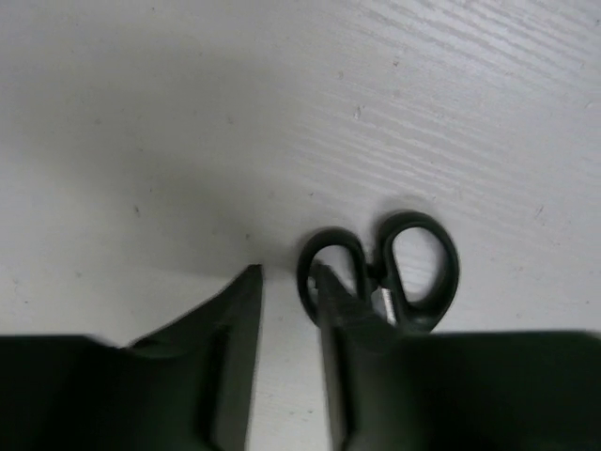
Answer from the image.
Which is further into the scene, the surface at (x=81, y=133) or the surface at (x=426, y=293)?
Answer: The surface at (x=426, y=293).
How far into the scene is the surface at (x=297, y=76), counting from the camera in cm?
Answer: 12.0cm.
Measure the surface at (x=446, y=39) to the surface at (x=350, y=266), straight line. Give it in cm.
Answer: 8.6cm.
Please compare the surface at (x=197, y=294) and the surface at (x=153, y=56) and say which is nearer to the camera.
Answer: The surface at (x=153, y=56).
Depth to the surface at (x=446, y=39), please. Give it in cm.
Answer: 11.5cm.
